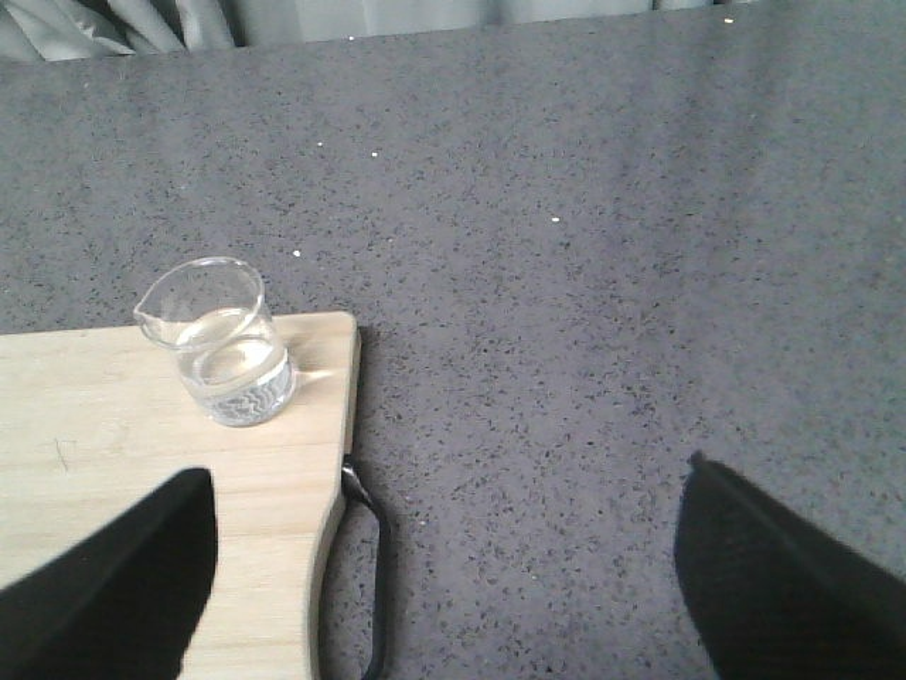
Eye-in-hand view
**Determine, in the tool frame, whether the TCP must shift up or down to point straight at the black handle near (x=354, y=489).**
down

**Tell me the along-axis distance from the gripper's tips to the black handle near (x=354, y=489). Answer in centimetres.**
14.8 centimetres

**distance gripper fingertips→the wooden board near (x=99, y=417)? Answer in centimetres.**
25.8 centimetres

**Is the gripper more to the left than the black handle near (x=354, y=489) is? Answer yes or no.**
no

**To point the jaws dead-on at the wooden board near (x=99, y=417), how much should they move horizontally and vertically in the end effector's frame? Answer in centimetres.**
left by 16.0 centimetres, then down by 8.0 centimetres

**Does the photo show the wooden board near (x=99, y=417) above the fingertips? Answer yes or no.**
yes

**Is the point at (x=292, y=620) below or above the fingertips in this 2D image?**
below

